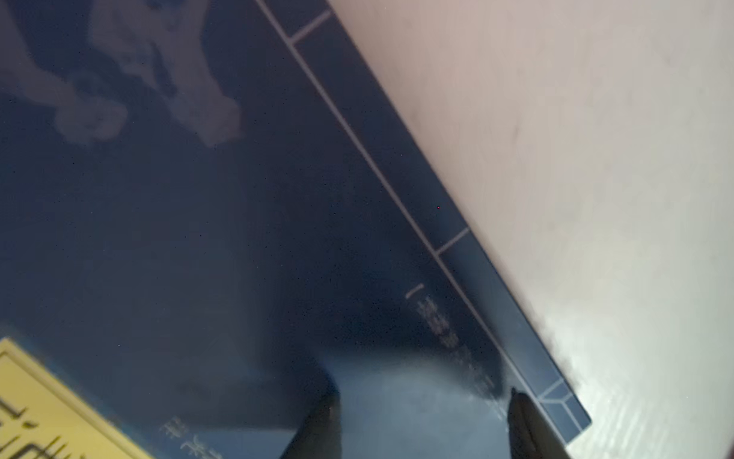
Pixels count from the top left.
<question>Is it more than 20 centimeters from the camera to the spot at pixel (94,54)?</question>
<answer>no</answer>
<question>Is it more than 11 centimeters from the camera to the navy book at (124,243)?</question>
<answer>no</answer>
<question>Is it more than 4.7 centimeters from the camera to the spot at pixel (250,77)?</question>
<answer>yes</answer>
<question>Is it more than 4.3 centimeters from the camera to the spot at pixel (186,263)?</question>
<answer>yes</answer>
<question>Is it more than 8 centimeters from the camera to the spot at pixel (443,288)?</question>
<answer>yes</answer>
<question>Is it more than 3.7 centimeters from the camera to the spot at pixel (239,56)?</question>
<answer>yes</answer>
